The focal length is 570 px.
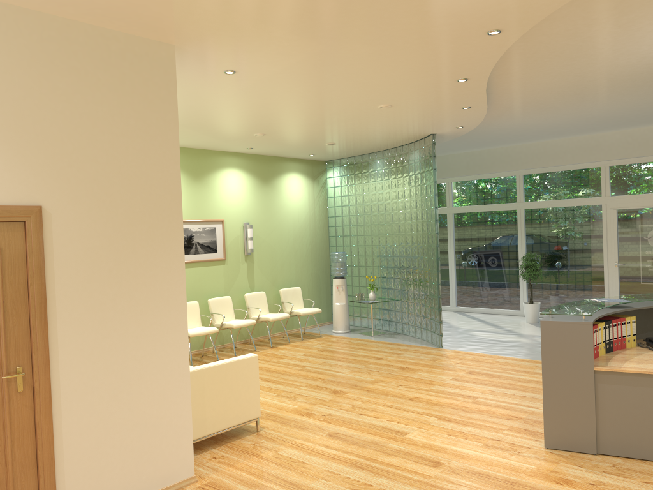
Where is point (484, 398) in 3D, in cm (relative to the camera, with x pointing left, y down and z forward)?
(-173, 168, 619)

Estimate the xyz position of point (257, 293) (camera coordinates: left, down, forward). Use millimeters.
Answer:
(1225, 864, 10013)

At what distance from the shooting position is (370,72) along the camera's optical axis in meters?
5.25

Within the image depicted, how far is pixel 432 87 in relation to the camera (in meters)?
5.92

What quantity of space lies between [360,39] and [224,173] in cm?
575

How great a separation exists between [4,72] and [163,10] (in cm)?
104

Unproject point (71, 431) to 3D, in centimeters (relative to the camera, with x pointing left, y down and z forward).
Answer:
(166, 121, 368)

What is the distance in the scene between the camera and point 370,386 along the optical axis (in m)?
6.86

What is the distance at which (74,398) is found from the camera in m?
3.70

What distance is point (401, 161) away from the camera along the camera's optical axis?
9963mm

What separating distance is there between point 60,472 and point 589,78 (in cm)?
639

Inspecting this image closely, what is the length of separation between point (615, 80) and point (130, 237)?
5.64m

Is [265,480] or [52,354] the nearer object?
[52,354]

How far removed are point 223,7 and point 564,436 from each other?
419cm

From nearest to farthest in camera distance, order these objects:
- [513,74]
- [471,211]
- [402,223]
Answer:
[513,74] < [402,223] < [471,211]

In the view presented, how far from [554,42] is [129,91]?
12.1 ft

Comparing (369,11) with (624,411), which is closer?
(369,11)

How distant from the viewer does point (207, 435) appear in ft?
16.3

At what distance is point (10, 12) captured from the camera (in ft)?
11.3

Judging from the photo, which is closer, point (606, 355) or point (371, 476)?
point (371, 476)

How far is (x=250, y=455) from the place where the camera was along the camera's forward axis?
15.9 feet

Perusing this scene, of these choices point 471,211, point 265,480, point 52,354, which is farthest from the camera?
point 471,211

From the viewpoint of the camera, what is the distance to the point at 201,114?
6755 millimetres
